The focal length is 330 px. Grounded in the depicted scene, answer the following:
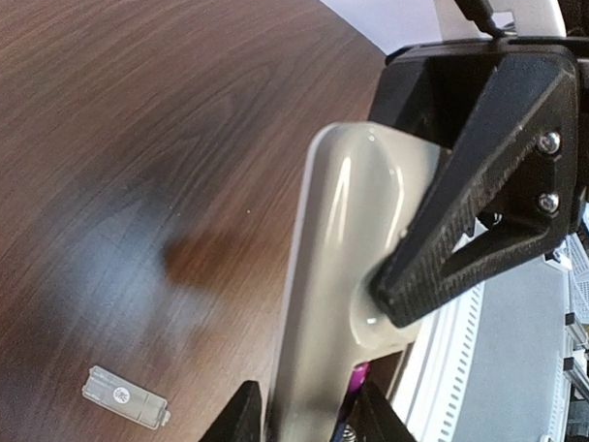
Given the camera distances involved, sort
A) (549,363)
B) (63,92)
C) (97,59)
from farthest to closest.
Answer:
(549,363)
(97,59)
(63,92)

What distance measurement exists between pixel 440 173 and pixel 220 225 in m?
0.21

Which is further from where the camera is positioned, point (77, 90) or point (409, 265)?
point (77, 90)

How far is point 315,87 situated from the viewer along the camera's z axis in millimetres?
380

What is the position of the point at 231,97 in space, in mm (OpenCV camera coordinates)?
(-65, -125, 311)

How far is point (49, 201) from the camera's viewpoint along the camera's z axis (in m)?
0.20

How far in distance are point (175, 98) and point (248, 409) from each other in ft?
0.92

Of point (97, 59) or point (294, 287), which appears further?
point (97, 59)

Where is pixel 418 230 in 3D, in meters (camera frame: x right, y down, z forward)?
(0.027, 0.002, 0.068)

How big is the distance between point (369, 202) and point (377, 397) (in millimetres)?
54

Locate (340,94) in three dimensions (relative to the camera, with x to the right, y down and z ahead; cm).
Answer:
(5.9, -16.4, 40.0)

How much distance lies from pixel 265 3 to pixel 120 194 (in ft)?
1.19

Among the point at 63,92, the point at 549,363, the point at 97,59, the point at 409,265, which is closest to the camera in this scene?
the point at 409,265

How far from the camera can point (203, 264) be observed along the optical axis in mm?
241

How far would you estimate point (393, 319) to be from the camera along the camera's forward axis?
70mm

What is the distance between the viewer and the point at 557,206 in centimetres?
7.7

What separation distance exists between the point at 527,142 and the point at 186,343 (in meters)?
0.23

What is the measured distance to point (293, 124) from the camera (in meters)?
0.34

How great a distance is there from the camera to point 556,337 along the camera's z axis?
49.5 centimetres

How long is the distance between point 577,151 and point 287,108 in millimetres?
302

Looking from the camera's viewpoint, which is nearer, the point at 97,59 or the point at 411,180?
the point at 411,180

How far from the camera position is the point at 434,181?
0.07 metres

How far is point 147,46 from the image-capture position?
0.28 meters
